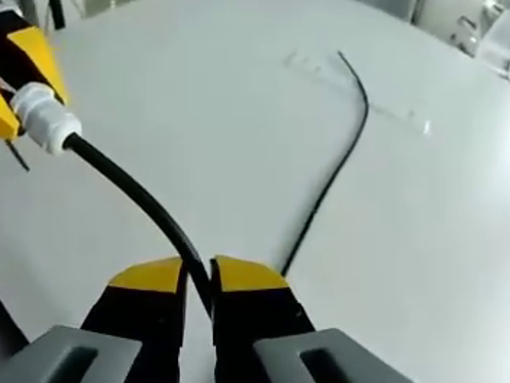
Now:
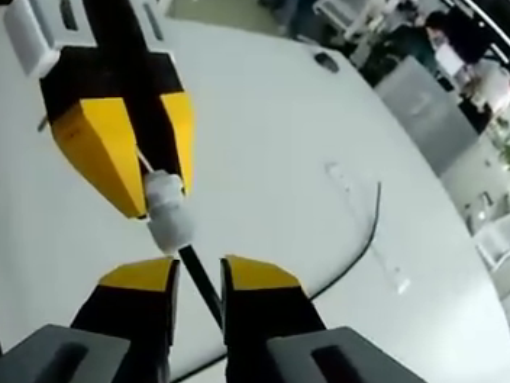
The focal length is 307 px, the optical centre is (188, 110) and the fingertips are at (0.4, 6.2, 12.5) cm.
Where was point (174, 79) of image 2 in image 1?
[20, 22]
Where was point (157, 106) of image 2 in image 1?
[7, 45]
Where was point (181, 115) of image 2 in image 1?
[34, 43]
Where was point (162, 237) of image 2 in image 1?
[40, 137]
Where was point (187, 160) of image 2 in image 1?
[53, 73]
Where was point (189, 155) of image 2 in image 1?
[53, 69]
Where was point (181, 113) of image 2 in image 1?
[34, 42]
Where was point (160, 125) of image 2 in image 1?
[14, 57]
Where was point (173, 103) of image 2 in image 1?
[21, 37]
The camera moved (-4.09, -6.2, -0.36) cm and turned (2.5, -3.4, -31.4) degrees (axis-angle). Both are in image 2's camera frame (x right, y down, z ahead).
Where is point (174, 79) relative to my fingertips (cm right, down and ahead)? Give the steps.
Same point in image 1: (20, 22)
Lens distortion: too large to triangulate
Estimated depth ≈ 14.7 cm
Right of the camera = (x - centre x) · depth / focal length = (174 - 188) · 14.7 / 307 = -0.7 cm
Down from the camera = (y - centre y) · depth / focal length = (79 - 110) · 14.7 / 307 = -1.5 cm
From the fingertips = (right, down, depth) - fingertips = (-0.7, -1.5, 14.7) - (0.4, 6.2, 12.5) = (-1.1, -7.7, 2.2) cm
Is that point where the fingertips would close? no
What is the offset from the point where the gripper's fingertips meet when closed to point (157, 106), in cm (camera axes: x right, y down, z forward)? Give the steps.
Same point in image 1: (7, 45)
Lens distortion: too large to triangulate
Estimated depth ≈ 13.3 cm
Right of the camera = (x - centre x) · depth / focal length = (157 - 188) · 13.3 / 307 = -1.3 cm
Down from the camera = (y - centre y) · depth / focal length = (106 - 110) · 13.3 / 307 = -0.2 cm
From the fingertips = (right, down, depth) - fingertips = (-1.3, -0.2, 13.3) - (0.4, 6.2, 12.5) = (-1.7, -6.4, 0.8) cm
Is that point where the fingertips would close? no
